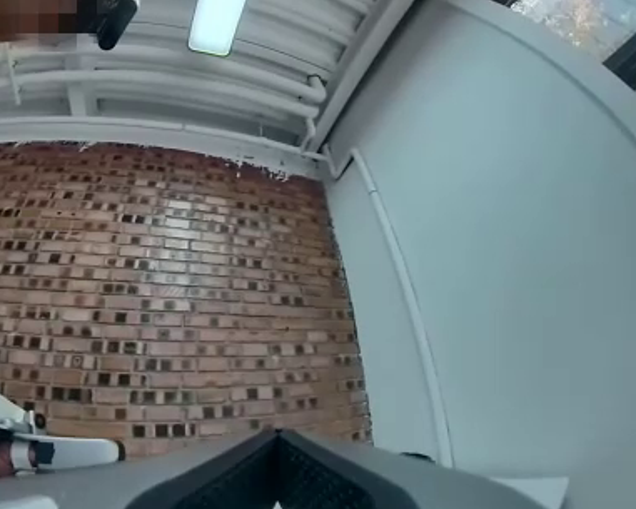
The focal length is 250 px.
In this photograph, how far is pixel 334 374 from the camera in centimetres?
106.0

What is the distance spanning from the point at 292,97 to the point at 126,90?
110.2cm

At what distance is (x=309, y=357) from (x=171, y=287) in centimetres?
66.8

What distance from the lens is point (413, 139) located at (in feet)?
3.634

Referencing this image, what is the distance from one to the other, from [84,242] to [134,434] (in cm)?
81.6

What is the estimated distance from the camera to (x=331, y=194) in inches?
65.78

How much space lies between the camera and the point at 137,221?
0.995 m

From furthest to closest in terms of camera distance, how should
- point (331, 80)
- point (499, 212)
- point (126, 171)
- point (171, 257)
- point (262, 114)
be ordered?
point (262, 114)
point (331, 80)
point (126, 171)
point (171, 257)
point (499, 212)

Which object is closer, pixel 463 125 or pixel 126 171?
pixel 463 125

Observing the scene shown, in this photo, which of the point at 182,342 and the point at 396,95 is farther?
the point at 396,95

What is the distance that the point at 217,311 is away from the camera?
37.80 inches

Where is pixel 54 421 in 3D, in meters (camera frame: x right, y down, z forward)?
(-0.870, 0.516, 0.445)

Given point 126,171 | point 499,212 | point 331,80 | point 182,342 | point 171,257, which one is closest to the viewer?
point 499,212

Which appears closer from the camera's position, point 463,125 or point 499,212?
point 499,212

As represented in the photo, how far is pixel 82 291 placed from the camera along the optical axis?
0.724 metres

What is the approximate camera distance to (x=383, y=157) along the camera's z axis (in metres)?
1.273

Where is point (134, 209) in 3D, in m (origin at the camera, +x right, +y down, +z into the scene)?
(-0.845, -0.246, 1.016)

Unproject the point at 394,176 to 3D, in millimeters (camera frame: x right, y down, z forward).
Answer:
(357, -368, 1187)

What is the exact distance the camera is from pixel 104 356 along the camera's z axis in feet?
2.142

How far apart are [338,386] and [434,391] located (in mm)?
431

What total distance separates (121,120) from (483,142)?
5.553 ft

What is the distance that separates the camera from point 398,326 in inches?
40.27

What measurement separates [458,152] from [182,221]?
3.897ft
